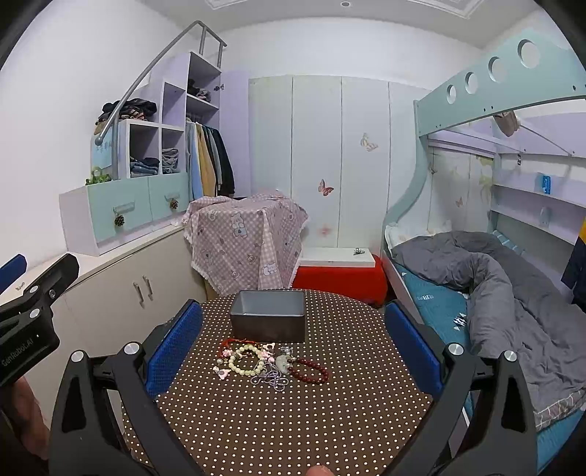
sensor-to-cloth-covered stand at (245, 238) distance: 1.2 m
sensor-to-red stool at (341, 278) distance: 1.6 m
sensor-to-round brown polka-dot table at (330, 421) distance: 0.2 m
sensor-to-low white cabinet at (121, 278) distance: 0.7 m
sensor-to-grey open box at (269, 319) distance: 0.4 m
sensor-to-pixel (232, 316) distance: 0.4 m
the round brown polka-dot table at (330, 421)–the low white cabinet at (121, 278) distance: 0.9 m
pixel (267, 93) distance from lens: 1.6 m
